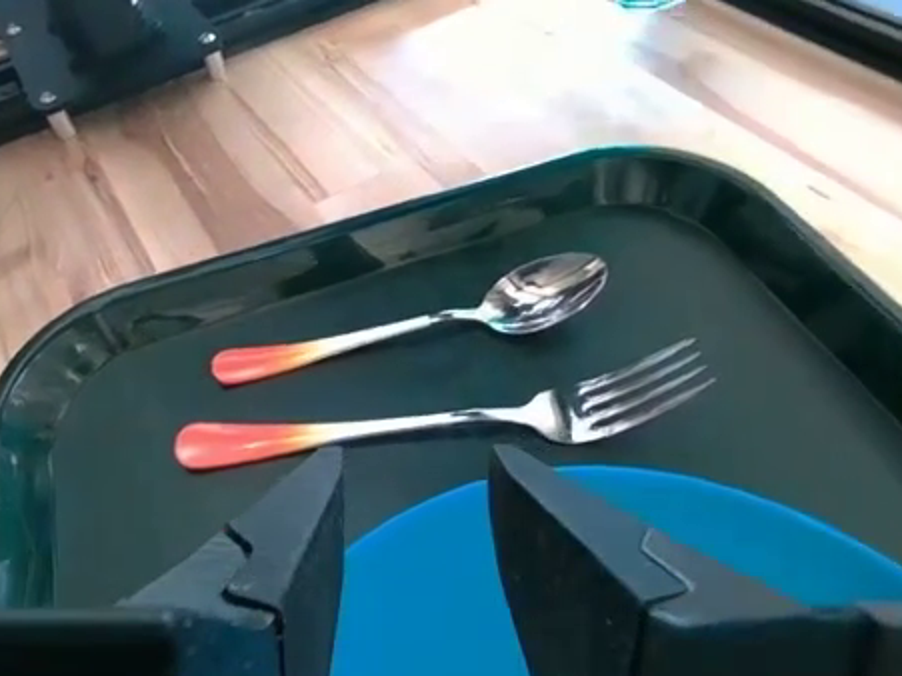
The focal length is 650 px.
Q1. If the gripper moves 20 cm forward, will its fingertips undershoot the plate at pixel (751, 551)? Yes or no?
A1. No

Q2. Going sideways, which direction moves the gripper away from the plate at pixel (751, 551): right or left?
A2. Left

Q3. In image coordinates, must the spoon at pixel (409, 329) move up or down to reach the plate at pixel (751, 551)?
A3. Down

